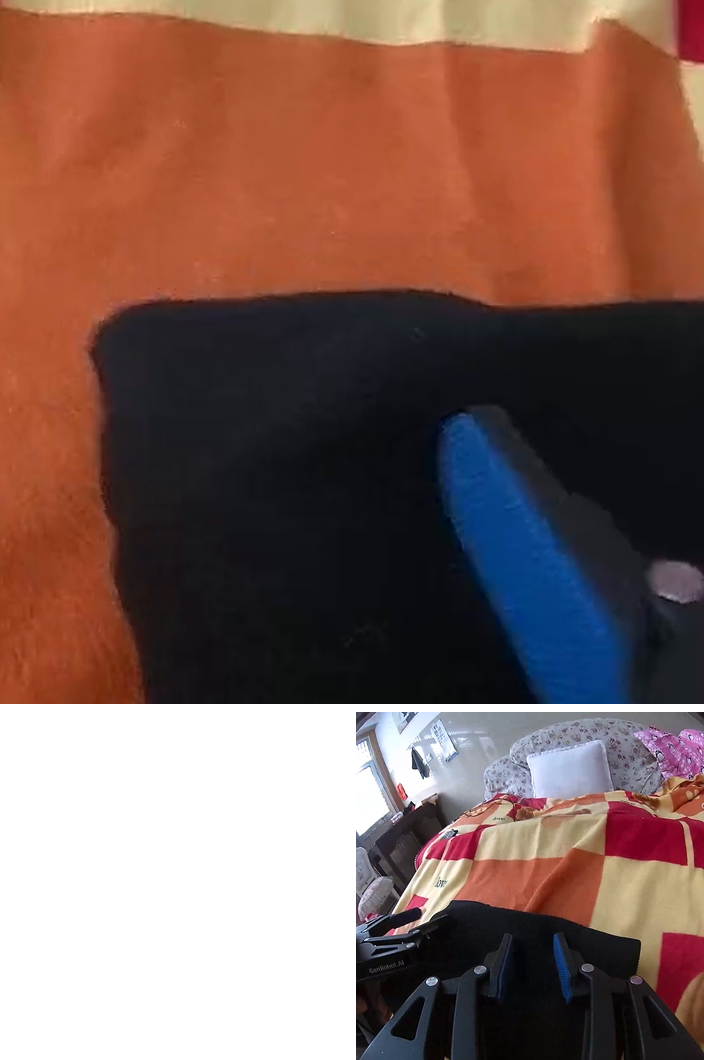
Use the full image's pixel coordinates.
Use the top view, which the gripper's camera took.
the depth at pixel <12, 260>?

17.1 cm

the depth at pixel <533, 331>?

13.7 cm

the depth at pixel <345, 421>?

12.5 cm

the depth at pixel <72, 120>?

19.0 cm

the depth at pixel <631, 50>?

24.1 cm

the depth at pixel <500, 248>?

20.8 cm

